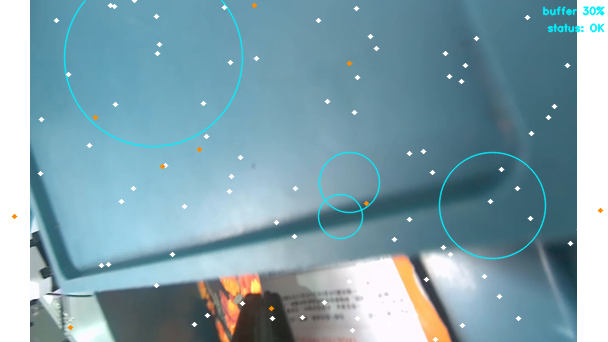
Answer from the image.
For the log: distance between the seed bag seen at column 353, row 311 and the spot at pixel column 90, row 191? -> about 11.8cm
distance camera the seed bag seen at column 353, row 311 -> about 13.1cm
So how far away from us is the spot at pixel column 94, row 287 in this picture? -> about 9.8cm
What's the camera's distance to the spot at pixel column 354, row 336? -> about 13.4cm
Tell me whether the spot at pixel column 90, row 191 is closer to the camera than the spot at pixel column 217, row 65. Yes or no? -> no
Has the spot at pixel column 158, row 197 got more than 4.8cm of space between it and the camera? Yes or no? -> yes
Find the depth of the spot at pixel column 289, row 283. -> about 14.2cm
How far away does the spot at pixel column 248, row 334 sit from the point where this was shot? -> about 7.5cm
